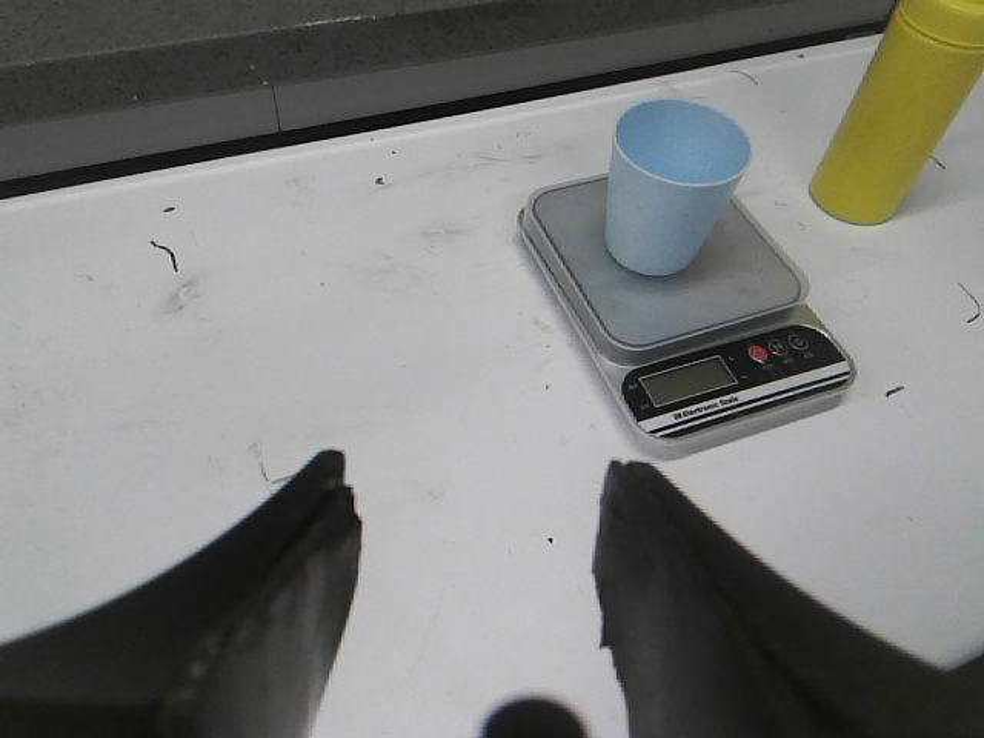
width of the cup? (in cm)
6.5 centimetres
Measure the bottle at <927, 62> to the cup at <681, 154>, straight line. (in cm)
16.6 centimetres
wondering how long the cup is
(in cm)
9.9 centimetres
